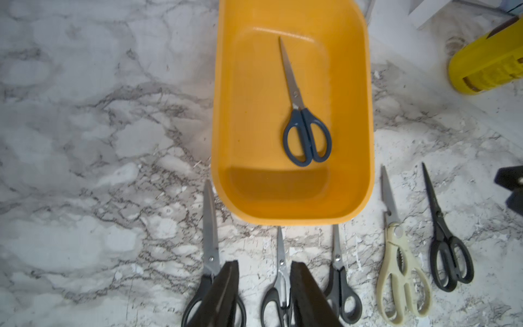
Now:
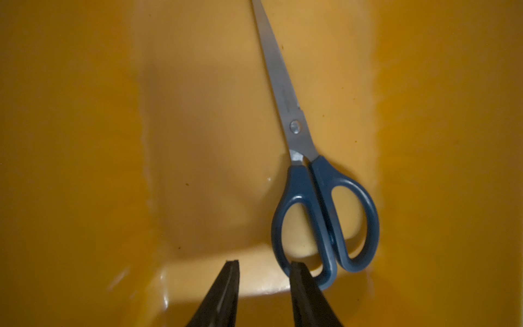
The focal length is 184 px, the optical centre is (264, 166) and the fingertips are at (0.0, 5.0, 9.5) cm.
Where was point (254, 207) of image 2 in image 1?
[275, 128]
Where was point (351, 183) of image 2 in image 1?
[320, 123]
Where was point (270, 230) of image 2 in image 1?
[282, 139]
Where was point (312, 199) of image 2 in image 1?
[301, 125]
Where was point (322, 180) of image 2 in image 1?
[306, 117]
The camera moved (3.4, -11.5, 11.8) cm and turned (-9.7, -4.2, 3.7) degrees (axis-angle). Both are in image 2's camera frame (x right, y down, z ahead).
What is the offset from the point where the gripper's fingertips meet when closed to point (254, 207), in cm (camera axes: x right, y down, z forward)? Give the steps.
In image 1: (275, 128)
Lens distortion: small
With the camera's turn undone = (275, 128) rotated by (9.7, 4.2, -3.7) degrees = (286, 92)
Shift in y = 92 − 207 = -115 px
Pixels from centre = 92 − 166 = -74 px
Depth = (focal length × move down − pixels from centre × move ahead) / shift = (184 × (-11.5) − (-74) × 11.8) / (-115) = (-2116 − (-873.2)) / (-115) = -1242.8 / (-115) = 10.8 cm
Right of the camera ≈ -0.6 cm
Down from the camera ≈ 2.2 cm
From the fingertips = (right, down, depth) − fingertips = (-0.6, 2.2, 10.8) − (0.0, 5.0, 9.5) = (-0.6, -2.8, 1.3) cm
Is that point where the fingertips would close? no
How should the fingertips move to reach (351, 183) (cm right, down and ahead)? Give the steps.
In image 1: (320, 123)
Lens distortion: small
With the camera's turn undone = (320, 123) rotated by (9.7, 4.2, -3.7) degrees = (335, 82)
Shift in y = 82 − 183 = -101 px
Pixels from centre = 82 − 166 = -84 px
Depth = (focal length × move down − pixels from centre × move ahead) / shift = (184 × (-11.5) − (-84) × 11.8) / (-101) = (-2116 − (-991.2)) / (-101) = -1124.8 / (-101) = 11.1 cm
Right of the camera = (x − centre x) × depth / focal length = (351 − 264) × 11.1 / 184 = 5.2 cm
Down from the camera = (y − centre y) × depth / focal length = (183 − 166) × 11.1 / 184 = 1.0 cm
From the fingertips = (right, down, depth) − fingertips = (5.2, 1.0, 11.1) − (0.0, 5.0, 9.5) = (5.2, -4.0, 1.6) cm
Is that point where the fingertips would close? no
